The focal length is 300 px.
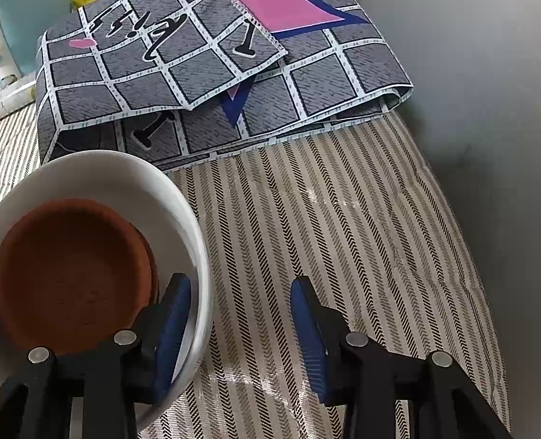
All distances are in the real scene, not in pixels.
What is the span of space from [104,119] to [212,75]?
0.076m

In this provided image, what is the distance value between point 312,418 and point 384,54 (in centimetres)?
21.4

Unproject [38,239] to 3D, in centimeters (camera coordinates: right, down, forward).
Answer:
(-10.1, 1.0, 10.0)

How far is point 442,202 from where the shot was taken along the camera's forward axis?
6.63 inches

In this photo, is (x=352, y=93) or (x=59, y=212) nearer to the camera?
(x=59, y=212)

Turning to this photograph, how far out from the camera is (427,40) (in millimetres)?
259

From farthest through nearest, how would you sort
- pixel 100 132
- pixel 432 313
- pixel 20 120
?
pixel 20 120, pixel 100 132, pixel 432 313

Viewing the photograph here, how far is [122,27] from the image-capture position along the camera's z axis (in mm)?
172

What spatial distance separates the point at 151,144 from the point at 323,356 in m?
0.155

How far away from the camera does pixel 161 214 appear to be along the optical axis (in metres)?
0.117

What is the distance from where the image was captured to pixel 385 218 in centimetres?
16.3

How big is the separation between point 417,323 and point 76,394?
152 mm

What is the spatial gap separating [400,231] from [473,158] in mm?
190

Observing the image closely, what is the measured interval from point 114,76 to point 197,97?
0.201ft

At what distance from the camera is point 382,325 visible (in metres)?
0.136

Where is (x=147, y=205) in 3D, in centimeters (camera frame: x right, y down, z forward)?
(-5.3, -0.6, 12.0)

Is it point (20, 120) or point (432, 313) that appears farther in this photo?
point (20, 120)

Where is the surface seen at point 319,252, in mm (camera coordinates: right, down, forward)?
(26, 17, 153)

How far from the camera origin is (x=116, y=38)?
0.172 meters

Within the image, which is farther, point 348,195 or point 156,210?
point 348,195

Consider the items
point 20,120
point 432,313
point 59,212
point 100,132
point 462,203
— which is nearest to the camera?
point 59,212

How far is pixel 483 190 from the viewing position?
253 mm

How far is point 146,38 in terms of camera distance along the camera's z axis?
0.175 m
